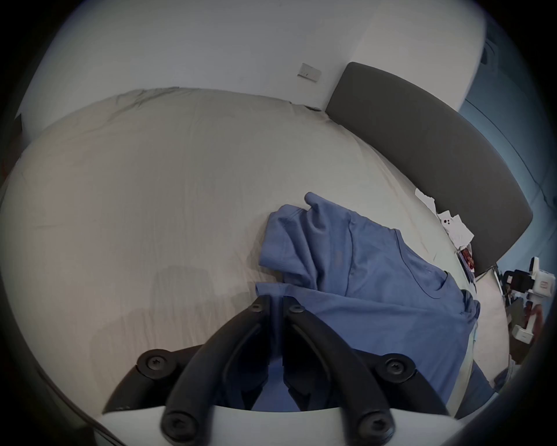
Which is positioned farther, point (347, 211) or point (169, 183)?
point (347, 211)

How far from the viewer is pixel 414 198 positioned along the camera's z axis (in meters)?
0.515

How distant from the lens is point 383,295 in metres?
0.169

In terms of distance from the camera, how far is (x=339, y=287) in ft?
0.522

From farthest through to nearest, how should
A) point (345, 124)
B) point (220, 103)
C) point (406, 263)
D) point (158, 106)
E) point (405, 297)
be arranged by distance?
point (345, 124)
point (220, 103)
point (158, 106)
point (406, 263)
point (405, 297)

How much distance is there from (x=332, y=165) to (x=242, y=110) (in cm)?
36.3

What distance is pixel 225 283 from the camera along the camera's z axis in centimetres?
13.3

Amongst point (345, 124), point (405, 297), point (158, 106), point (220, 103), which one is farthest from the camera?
point (345, 124)

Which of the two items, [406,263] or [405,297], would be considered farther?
[406,263]

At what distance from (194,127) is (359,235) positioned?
38.3 centimetres

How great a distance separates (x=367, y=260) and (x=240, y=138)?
32.5 cm

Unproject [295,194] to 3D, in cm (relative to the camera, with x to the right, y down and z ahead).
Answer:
(2.5, -4.4, 24.4)

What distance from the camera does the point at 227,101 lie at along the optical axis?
0.510 metres

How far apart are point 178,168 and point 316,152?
0.324m

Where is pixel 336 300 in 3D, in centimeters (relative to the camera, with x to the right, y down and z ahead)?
(5.6, 7.4, 14.3)

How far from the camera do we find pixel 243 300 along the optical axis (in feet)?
0.423

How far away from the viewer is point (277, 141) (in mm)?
355

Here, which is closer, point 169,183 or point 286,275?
point 286,275

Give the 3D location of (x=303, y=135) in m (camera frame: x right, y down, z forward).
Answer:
(0.074, -0.270, 0.456)

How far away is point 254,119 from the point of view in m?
0.422

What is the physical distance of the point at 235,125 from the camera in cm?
35.5

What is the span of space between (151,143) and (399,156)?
1.040m

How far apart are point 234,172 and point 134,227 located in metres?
0.155
